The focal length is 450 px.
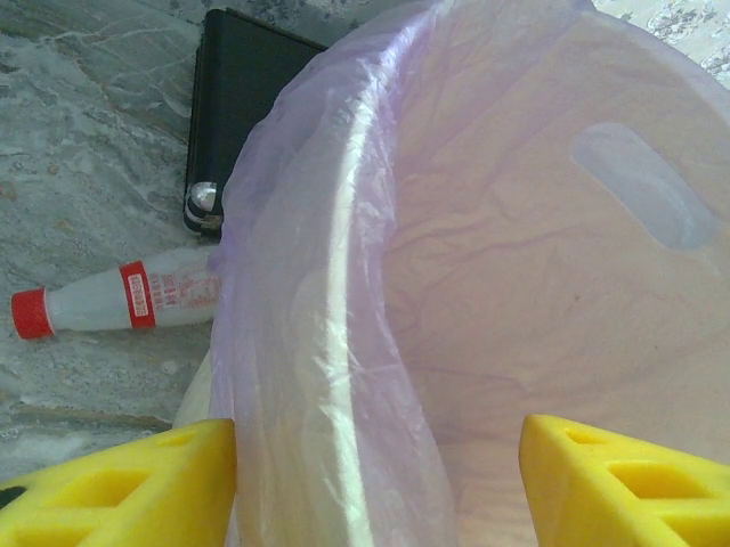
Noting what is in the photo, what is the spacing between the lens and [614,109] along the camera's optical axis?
7.64 inches

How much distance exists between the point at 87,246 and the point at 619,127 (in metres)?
0.345

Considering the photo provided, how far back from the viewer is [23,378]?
276 millimetres

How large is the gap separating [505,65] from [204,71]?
0.291 meters

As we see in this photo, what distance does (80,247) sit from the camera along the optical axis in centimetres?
32.0

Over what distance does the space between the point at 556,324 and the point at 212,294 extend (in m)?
0.235

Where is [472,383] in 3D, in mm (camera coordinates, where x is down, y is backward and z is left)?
(85, -347, -79)

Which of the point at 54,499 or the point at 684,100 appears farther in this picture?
the point at 684,100

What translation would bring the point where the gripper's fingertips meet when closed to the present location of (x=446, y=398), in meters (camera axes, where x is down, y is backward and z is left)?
(0.066, -0.271, -0.060)

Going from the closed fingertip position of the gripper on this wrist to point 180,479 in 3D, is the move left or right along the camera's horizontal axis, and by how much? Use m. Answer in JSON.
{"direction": "left", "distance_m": 0.031}

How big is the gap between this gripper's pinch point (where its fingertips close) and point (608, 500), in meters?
0.046

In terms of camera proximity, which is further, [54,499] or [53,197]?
[53,197]

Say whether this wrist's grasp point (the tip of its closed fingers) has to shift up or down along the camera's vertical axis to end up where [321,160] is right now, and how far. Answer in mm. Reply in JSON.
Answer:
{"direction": "up", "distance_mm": 56}

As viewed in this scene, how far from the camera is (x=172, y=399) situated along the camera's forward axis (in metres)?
0.314

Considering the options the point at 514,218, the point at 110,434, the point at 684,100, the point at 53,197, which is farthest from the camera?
the point at 53,197

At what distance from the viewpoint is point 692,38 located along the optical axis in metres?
0.519

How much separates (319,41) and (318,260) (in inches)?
19.65

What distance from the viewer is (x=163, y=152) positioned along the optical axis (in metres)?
0.380

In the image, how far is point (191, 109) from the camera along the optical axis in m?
0.408

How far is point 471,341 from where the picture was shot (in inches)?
13.02

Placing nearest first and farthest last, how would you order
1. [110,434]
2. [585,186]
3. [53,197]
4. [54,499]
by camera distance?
[54,499], [585,186], [110,434], [53,197]

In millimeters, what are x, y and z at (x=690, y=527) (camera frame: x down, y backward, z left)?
(32, -56, -41)

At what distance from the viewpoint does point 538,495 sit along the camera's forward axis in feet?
0.274

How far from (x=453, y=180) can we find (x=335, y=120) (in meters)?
0.156

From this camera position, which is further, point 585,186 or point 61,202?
point 61,202

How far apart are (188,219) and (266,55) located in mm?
168

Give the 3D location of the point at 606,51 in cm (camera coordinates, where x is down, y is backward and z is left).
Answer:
(-8.5, -16.8, -8.9)
